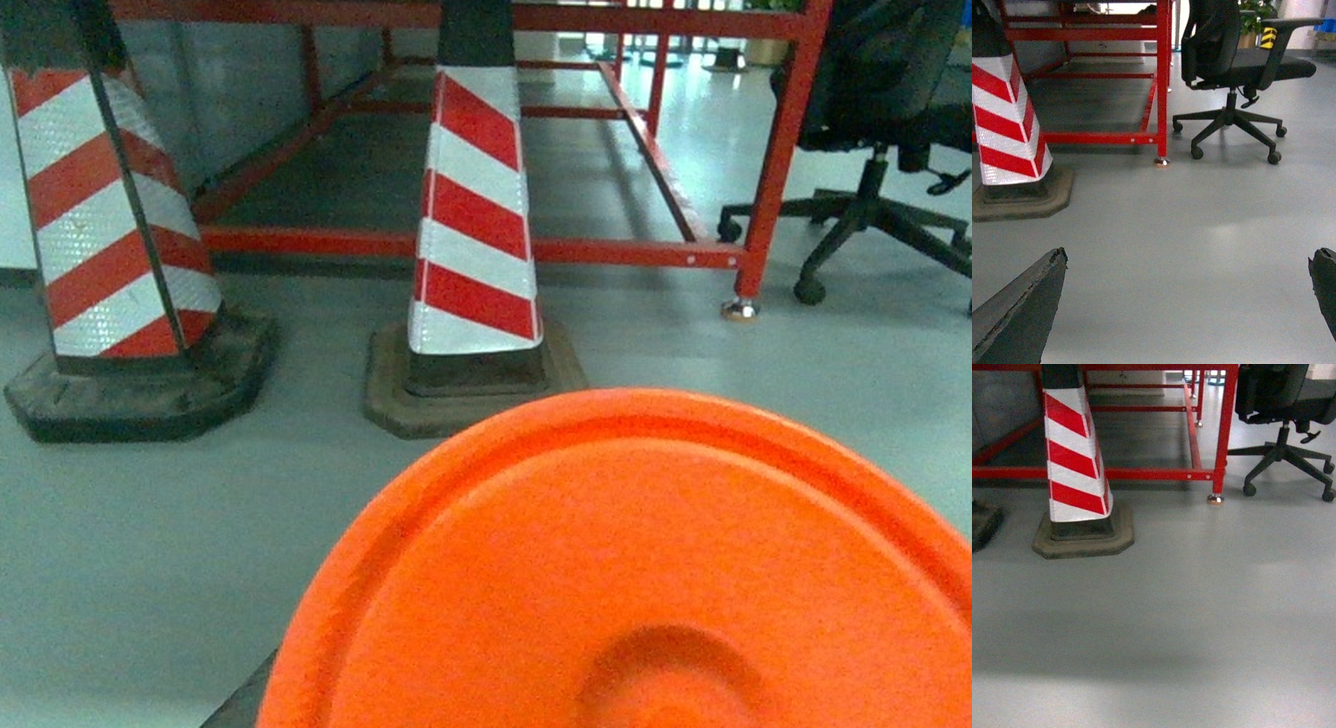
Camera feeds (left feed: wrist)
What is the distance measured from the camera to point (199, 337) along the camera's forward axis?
3.624 ft

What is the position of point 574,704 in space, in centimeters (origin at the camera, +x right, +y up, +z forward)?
(1.2, -4.5, 8.9)

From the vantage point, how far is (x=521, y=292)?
3.433ft

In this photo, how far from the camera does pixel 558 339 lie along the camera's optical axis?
126.1 centimetres

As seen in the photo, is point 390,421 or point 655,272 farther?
point 655,272

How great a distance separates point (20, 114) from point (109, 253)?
19.7 centimetres

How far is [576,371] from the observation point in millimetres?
1177

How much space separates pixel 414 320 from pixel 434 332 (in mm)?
36

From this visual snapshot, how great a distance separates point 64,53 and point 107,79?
5.3 cm

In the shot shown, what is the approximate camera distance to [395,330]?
1287mm

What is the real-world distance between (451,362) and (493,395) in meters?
0.089

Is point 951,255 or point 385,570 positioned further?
point 951,255

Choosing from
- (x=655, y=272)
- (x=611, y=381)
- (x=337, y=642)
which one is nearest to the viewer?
(x=337, y=642)

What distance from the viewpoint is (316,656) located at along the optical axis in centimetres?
9.2

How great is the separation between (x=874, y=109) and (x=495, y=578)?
1501mm

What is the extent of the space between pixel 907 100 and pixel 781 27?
33.8 centimetres

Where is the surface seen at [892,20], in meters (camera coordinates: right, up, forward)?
(0.753, 0.642, 1.223)

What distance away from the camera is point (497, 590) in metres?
0.095

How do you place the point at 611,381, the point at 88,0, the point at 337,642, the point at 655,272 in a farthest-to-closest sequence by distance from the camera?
the point at 655,272, the point at 611,381, the point at 88,0, the point at 337,642

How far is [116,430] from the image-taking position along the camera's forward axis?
3.362 ft

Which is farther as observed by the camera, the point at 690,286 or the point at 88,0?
the point at 690,286

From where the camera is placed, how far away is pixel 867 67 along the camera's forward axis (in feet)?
4.262

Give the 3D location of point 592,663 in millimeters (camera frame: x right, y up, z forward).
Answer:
(14, -41, 92)
